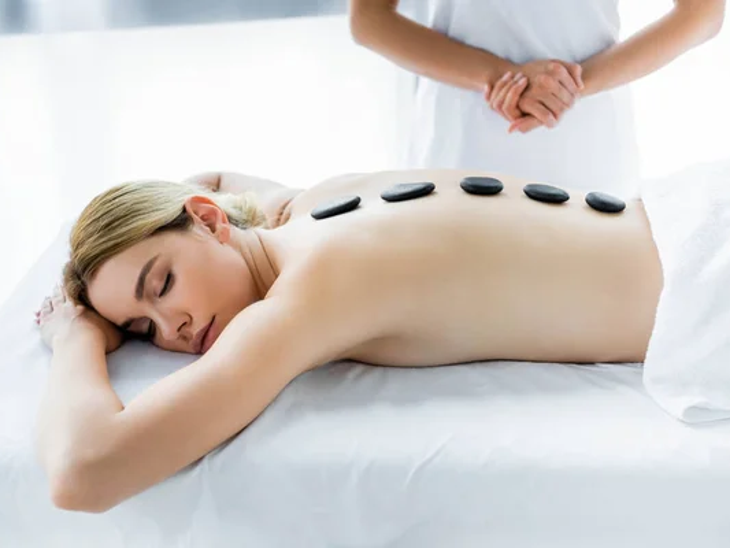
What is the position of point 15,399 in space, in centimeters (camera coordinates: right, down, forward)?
(-47, 17, 129)

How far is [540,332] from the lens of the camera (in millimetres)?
1313

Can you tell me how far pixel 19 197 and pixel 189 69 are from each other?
625 mm

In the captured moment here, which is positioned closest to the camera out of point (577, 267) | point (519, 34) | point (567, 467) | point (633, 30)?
point (567, 467)

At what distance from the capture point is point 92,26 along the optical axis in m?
2.81

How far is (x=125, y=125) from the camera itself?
275 cm

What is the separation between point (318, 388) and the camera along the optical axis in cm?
128

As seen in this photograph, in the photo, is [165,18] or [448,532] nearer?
[448,532]

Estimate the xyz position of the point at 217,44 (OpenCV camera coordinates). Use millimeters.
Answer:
(-446, -691, 2852)

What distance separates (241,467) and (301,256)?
30cm

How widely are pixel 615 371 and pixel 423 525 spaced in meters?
0.37

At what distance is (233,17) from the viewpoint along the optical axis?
8.96 feet

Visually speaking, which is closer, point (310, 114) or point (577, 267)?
point (577, 267)

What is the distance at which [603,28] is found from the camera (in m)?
1.74

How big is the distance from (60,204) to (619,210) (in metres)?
1.73

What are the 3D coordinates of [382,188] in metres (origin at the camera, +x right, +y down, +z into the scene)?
(0.03, -0.13, 1.47)

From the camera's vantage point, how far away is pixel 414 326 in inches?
51.1

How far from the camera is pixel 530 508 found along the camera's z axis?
43.7 inches

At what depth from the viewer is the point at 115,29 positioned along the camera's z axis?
9.25ft

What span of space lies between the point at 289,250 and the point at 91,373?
32 centimetres

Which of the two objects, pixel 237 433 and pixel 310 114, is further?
pixel 310 114

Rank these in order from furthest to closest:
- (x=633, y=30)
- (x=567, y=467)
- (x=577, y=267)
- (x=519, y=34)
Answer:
(x=633, y=30) → (x=519, y=34) → (x=577, y=267) → (x=567, y=467)

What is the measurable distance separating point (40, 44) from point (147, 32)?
33 centimetres
